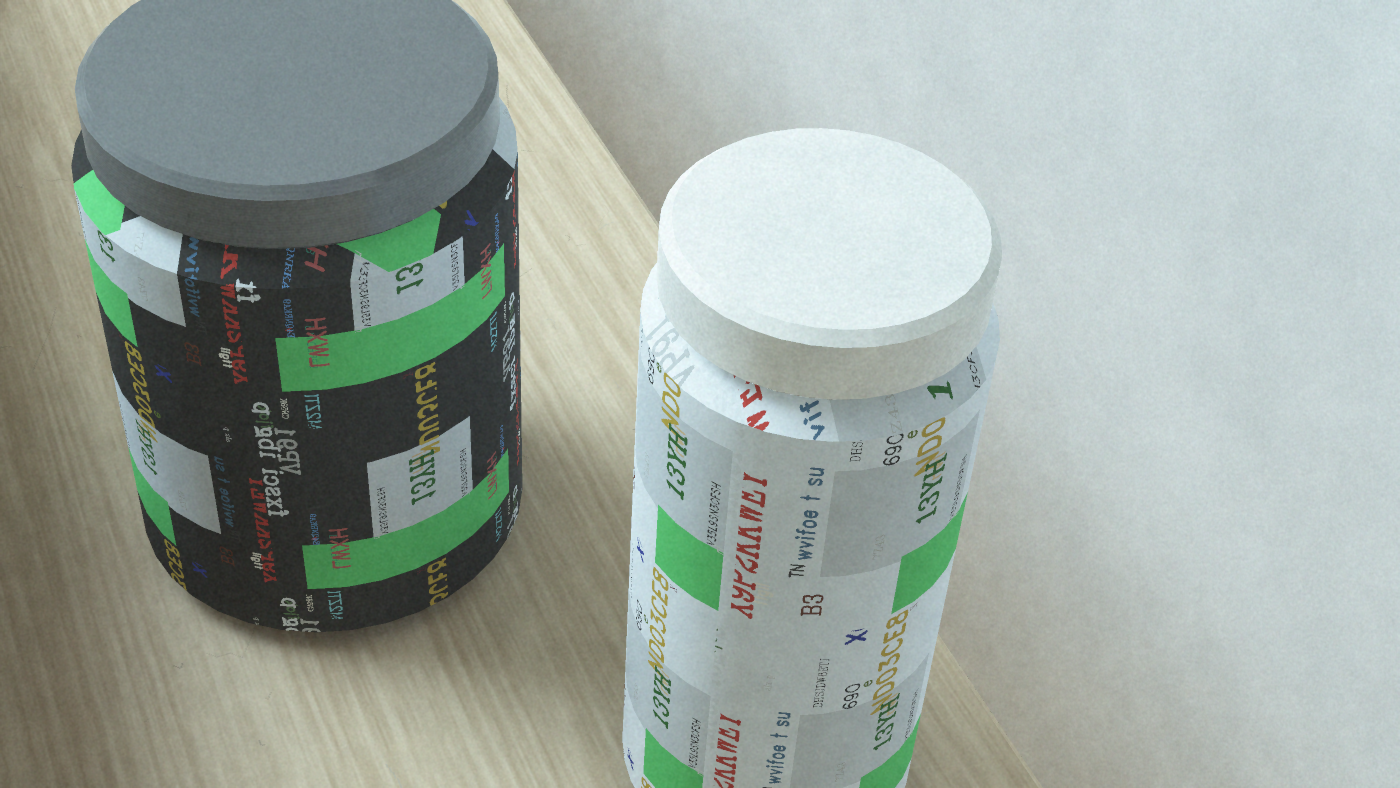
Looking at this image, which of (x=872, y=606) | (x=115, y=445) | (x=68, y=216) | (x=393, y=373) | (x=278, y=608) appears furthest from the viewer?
(x=68, y=216)

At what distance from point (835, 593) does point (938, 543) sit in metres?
0.021

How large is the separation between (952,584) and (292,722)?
0.483 metres

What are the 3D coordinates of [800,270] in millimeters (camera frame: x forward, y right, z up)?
(314, 16, 20)

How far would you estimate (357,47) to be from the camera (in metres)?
0.390

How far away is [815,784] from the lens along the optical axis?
1.246 feet

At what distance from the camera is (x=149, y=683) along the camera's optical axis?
43.0cm

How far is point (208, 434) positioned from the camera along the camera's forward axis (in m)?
0.397

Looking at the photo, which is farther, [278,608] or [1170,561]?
[1170,561]

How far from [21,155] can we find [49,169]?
0.011 metres

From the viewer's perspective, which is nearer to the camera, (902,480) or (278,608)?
(902,480)

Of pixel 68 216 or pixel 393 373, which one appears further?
pixel 68 216

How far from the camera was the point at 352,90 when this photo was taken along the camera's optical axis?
37.9 centimetres

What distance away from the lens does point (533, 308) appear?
0.527 m

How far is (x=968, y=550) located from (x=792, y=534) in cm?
52.3

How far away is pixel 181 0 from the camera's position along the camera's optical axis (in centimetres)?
39.9

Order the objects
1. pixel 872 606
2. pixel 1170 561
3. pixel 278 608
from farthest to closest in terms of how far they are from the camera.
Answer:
pixel 1170 561
pixel 278 608
pixel 872 606

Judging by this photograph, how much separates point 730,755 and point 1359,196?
11.16 inches

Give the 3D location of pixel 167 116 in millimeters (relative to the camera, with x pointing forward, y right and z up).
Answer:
(370, -100, 52)

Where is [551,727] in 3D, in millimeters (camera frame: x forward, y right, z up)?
(427, -32, -72)

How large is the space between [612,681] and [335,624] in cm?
6.2

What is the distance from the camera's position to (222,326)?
14.73 inches

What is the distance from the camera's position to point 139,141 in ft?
1.195
